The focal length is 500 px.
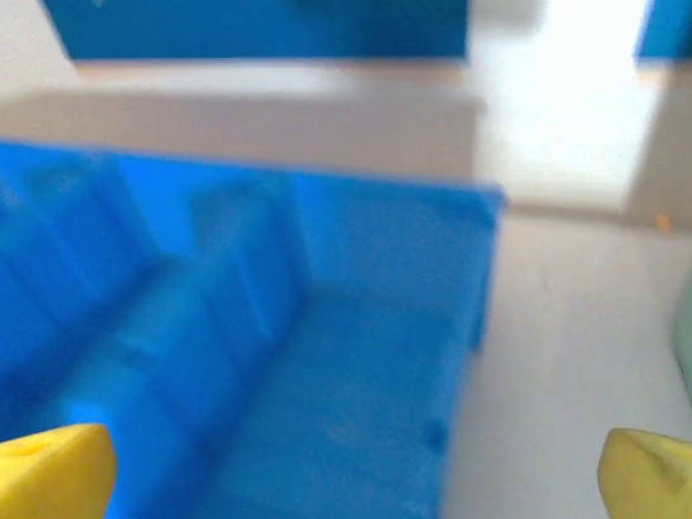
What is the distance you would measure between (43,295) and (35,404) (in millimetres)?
77

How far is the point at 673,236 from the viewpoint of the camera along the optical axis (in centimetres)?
41.3

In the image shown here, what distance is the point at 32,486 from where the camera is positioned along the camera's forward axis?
0.07 metres

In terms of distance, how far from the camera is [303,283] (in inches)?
15.00

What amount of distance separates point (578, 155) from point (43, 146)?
1.471 feet

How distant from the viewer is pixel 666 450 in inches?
3.09

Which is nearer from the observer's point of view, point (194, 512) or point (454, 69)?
point (194, 512)

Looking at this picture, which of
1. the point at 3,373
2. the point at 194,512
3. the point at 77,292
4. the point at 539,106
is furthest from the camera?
the point at 539,106

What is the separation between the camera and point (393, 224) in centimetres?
33.2

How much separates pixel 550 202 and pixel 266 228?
0.936 feet

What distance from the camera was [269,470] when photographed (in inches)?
11.71

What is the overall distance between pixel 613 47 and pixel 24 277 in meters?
0.45

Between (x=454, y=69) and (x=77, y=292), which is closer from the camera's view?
(x=77, y=292)

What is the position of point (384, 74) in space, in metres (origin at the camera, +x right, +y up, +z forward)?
(0.034, 0.161, 0.433)

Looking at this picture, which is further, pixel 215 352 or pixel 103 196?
pixel 103 196

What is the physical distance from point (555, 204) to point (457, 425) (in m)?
0.25

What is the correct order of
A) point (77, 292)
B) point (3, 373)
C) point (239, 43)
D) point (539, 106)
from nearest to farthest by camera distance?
point (3, 373)
point (77, 292)
point (539, 106)
point (239, 43)

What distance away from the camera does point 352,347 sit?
359 millimetres

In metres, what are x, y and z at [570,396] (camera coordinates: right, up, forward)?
(0.145, -0.089, 0.314)

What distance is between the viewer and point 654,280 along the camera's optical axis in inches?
14.96

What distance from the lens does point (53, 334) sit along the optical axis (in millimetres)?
357

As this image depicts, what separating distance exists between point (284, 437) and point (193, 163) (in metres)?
0.20

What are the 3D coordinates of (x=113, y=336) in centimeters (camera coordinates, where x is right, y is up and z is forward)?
(-18.7, -6.2, 39.7)
